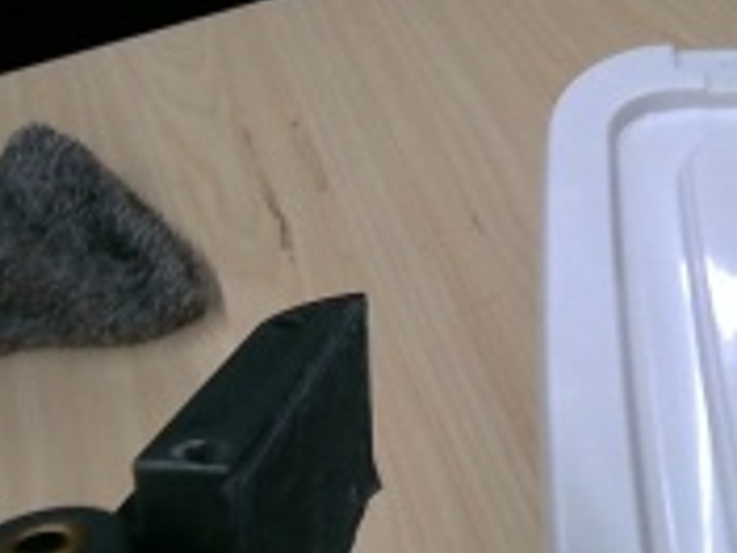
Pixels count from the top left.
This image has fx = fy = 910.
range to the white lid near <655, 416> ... 183 millimetres
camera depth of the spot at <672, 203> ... 221 millimetres
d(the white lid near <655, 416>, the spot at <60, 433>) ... 265 millimetres
